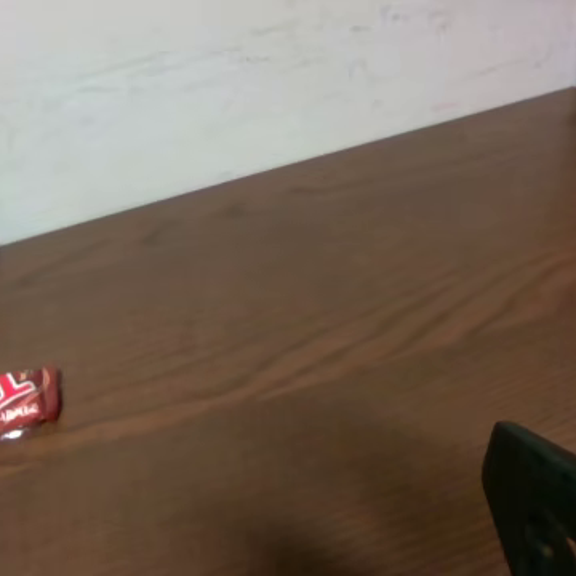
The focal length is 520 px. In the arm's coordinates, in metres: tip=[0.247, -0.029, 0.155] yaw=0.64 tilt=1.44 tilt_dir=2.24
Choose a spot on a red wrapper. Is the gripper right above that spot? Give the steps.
Red wrapper: at (8, 402)
Going straight down, the gripper lands: below the image
Error right in the image ≈ -0.173 m
Error up in the image ≈ 0.183 m
Image right, in the arm's axes = (cos(yaw), sin(yaw)) = (cos(0.64), sin(0.64)) = (0.802, 0.597)
Image up, in the arm's axes = (-sin(yaw), cos(yaw)) = (-0.597, 0.802)
Move = error right * image right + error up * image up = -0.173 * (0.802, 0.597) + 0.183 * (-0.597, 0.802) = (-0.248, 0.043) m
Target = tip + move = (0.247, -0.029) + (-0.248, 0.043) = (-0.001, 0.014) m
Length of the move = sqrt((-0.248)^2 + 0.043^2) = 0.252 m
Lined up (within 0.02 m)? 0.252 >= 0.02, so no
